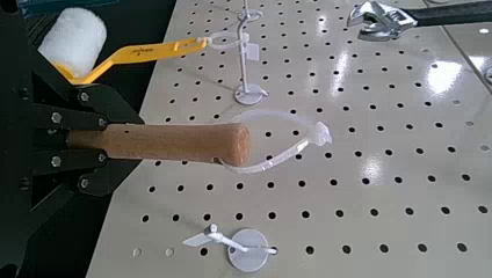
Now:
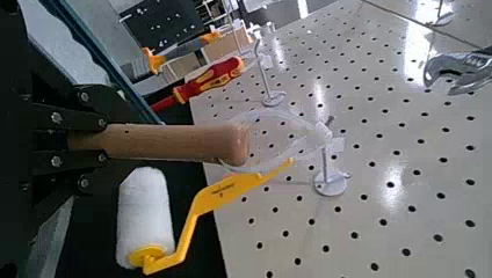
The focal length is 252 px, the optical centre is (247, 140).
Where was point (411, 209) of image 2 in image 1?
[296, 133]
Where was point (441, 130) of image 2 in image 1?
[362, 87]
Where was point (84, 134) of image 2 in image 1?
on the gripper
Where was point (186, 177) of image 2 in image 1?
hidden
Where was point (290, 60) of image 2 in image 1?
out of view
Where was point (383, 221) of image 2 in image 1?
[269, 134]
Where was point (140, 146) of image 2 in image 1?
on the gripper
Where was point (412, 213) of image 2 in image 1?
[293, 135]
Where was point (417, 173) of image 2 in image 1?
[319, 111]
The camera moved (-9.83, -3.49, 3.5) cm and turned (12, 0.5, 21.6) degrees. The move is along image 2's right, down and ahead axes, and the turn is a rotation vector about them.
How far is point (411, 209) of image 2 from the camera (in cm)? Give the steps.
In image 1: (296, 133)
Lens distortion: small
With the camera's turn undone = (296, 133) rotated by (-12, -0.5, -21.6) degrees = (298, 168)
Shift in x = 298 - 411 = -113 px
Pixels from centre = 298 - 247 = 51 px
Depth = (focal length × move right - pixels from centre × move ahead) / shift = (252 × (-9.83) - 51 × 3.5) / (-113) = (-2477.16 - 178.5) / (-113) = -2655.66 / (-113) = 23.5 cm
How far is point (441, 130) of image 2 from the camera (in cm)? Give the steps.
In image 1: (362, 87)
Lens distortion: small
With the camera's turn undone = (362, 87) rotated by (-12, -0.5, -21.6) degrees = (338, 103)
Shift in x = 338 - 441 = -103 px
Pixels from centre = 338 - 247 = 91 px
Depth = (focal length × move right - pixels from centre × move ahead) / shift = (252 × (-9.83) - 91 × 3.5) / (-103) = (-2477.16 - 318.5) / (-103) = -2795.66 / (-103) = 27.1 cm
